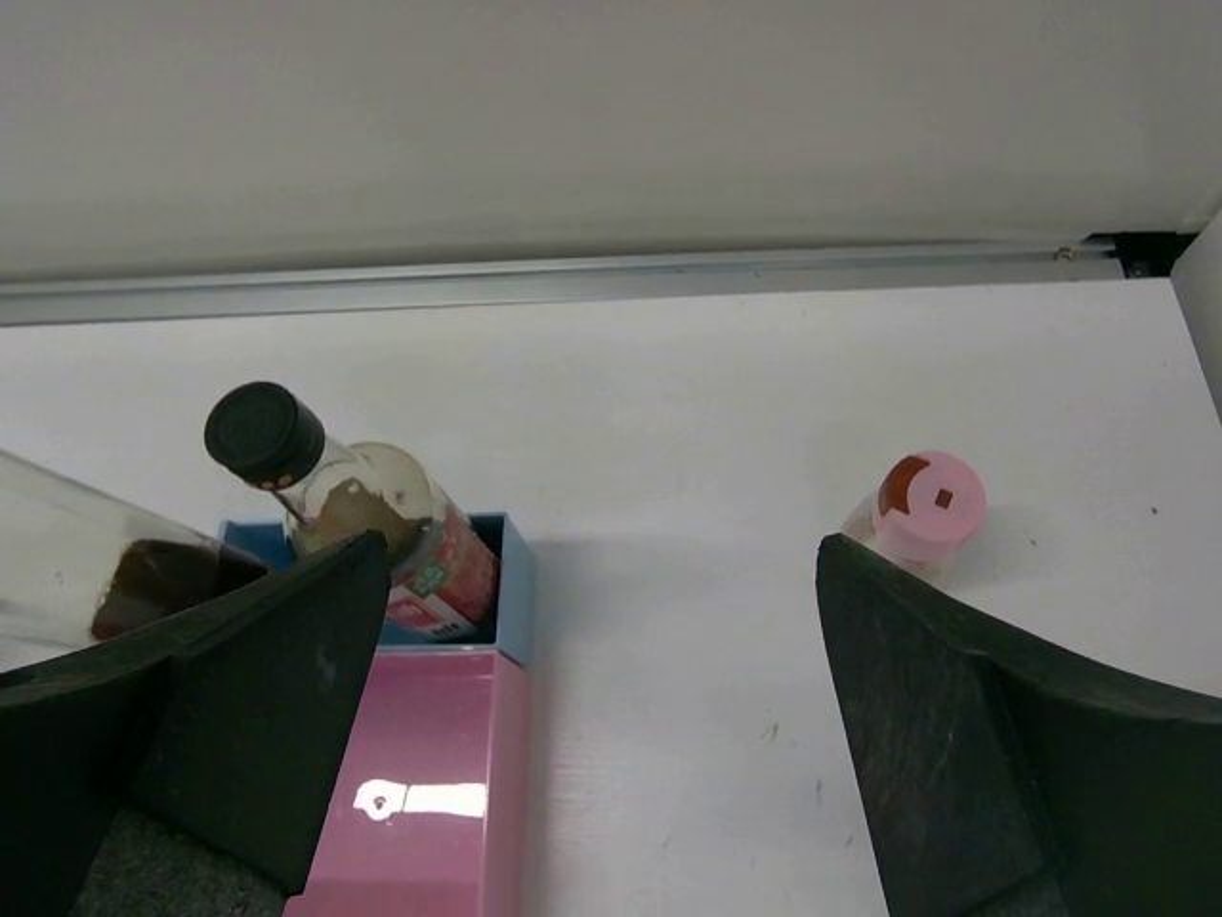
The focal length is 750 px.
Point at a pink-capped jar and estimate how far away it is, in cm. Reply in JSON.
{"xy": [927, 507], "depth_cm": 35.4}
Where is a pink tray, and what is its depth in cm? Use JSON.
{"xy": [422, 831], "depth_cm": 41.2}
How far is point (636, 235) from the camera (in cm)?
56.1
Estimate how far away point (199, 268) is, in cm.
61.1
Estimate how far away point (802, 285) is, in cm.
54.7
